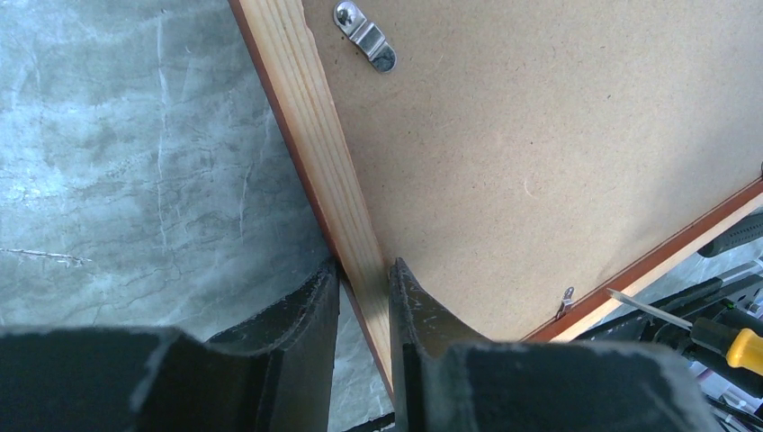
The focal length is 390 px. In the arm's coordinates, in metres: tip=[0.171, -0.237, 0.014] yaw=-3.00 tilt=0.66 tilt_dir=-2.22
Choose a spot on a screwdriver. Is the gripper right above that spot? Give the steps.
Screwdriver: at (738, 344)
Going straight down, the gripper lands at: (364, 263)
Offset right in the image: about 0.150 m
Offset up in the image: about -0.045 m
Image right, in the arm's axes = (cos(yaw), sin(yaw)) = (cos(-3.00), sin(-3.00)) = (-0.990, -0.141)
Image up, in the arm's axes = (-sin(yaw), cos(yaw)) = (0.141, -0.990)
Move = offset right * image right + offset up * image up = 0.150 * (-0.990, -0.141) + (-0.045) * (0.141, -0.990) = (-0.155, 0.023) m
Target = tip + move = (0.171, -0.237) + (-0.155, 0.023) = (0.016, -0.214) m
Length of the move = sqrt((-0.155)^2 + 0.023^2) = 0.157 m
Lined up (within 0.02 m)? 0.157 >= 0.02, so no
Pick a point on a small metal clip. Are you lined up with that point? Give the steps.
Small metal clip: at (361, 31)
Going straight down, the gripper lands at: (364, 263)
Offset right in the image: about -0.004 m
Offset up in the image: about 0.081 m
Image right, in the arm's axes = (cos(yaw), sin(yaw)) = (cos(-3.00), sin(-3.00)) = (-0.990, -0.141)
Image up, in the arm's axes = (-sin(yaw), cos(yaw)) = (0.141, -0.990)
Move = offset right * image right + offset up * image up = -0.004 * (-0.990, -0.141) + 0.081 * (0.141, -0.990) = (0.015, -0.080) m
Target = tip + move = (0.171, -0.237) + (0.015, -0.080) = (0.186, -0.317) m
Length of the move = sqrt(0.015^2 + (-0.080)^2) = 0.081 m
Lined up (within 0.02 m)? 0.081 >= 0.02, so no
